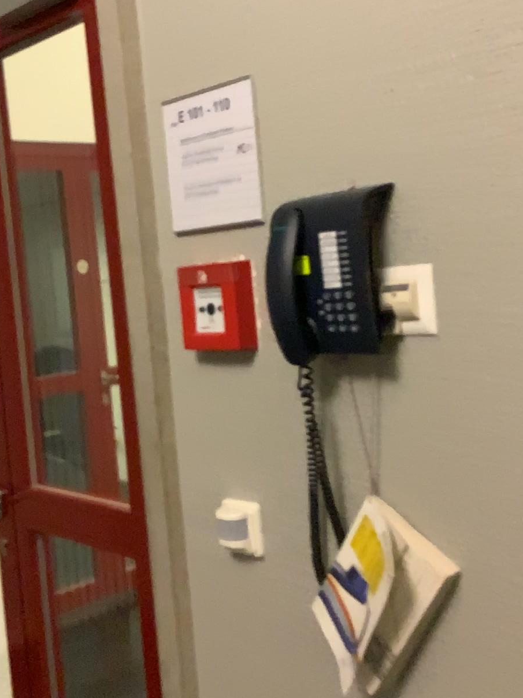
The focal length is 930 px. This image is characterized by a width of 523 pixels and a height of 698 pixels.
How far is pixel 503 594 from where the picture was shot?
113 cm

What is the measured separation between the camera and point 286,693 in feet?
4.74

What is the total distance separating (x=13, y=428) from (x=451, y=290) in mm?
1275

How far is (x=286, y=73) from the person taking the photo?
1.28 m

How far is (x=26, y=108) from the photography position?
4.12 metres

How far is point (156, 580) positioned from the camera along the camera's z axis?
68.5 inches

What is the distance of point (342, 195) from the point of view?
1.18m

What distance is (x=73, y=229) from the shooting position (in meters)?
3.77

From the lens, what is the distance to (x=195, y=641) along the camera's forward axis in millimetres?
1596

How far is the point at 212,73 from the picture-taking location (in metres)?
1.39

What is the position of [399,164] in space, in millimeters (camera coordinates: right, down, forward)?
(173, -232, 1161)

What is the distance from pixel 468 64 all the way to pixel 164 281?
63cm

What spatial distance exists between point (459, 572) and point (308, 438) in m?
0.28

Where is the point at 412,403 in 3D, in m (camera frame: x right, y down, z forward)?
(0.19, 0.07, 1.19)

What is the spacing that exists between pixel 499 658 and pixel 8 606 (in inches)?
50.8

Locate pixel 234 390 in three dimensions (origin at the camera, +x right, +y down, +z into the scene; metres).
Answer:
(-0.04, 0.06, 1.45)

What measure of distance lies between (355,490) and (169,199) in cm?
55

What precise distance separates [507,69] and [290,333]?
1.41ft
